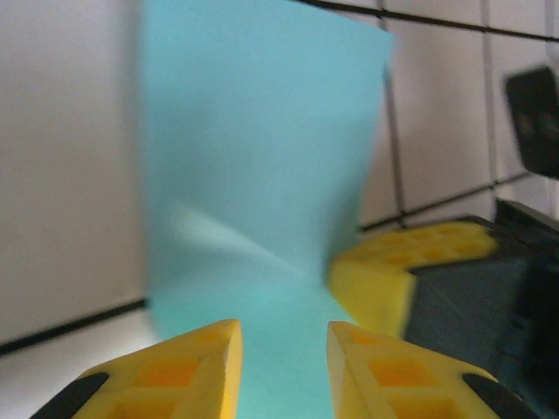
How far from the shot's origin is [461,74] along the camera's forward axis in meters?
0.21

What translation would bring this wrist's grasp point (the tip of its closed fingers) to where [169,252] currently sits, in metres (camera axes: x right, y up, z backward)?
(-0.037, 0.020, -0.021)

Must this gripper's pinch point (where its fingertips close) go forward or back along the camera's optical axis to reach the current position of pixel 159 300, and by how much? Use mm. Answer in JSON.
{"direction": "forward", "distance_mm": 20}

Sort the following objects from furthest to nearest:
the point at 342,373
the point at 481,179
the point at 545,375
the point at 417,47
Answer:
the point at 481,179
the point at 417,47
the point at 545,375
the point at 342,373

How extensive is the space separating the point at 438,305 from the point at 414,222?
0.255ft

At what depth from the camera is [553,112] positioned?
0.13 m

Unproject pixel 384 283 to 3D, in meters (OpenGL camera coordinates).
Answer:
(0.038, -0.026, -0.124)

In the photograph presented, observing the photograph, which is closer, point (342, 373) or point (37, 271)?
point (342, 373)

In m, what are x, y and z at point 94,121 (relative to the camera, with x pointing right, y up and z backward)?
(-0.054, 0.026, -0.100)

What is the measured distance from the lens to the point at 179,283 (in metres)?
0.12

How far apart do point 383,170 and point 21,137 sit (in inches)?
5.68

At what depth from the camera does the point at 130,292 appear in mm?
108

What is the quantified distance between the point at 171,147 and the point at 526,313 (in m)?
0.13

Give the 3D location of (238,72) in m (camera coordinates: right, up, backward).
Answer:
(-0.014, 0.051, -0.125)

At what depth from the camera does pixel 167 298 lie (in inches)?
4.52

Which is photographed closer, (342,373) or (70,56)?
(342,373)

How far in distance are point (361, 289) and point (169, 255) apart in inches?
2.88

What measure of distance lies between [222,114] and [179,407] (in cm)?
9.4

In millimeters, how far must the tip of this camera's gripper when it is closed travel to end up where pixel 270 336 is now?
48

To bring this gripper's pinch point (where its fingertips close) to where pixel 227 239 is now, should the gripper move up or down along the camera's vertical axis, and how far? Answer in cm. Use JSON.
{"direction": "up", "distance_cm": 2.4}

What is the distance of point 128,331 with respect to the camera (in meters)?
0.11

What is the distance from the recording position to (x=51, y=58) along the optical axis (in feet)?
0.31

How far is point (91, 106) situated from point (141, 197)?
30 millimetres

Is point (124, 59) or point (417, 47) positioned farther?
point (417, 47)

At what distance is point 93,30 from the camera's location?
9.9cm

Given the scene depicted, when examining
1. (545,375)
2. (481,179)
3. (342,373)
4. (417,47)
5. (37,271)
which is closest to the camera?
(342,373)

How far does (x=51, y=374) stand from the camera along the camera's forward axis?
0.10 m
